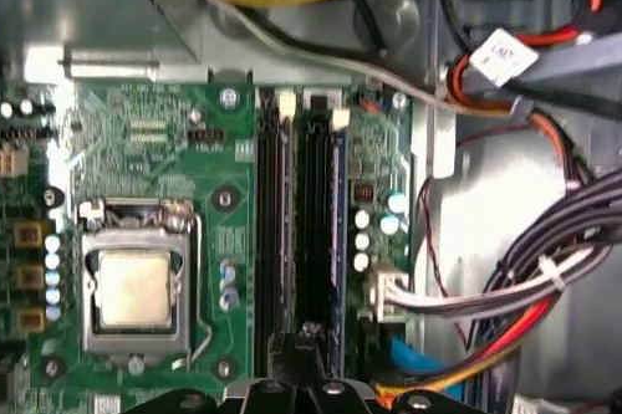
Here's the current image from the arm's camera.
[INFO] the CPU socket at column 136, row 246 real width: 4.5 cm
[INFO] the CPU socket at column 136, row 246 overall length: 6.6 cm
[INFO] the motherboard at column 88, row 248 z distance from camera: 20.7 cm
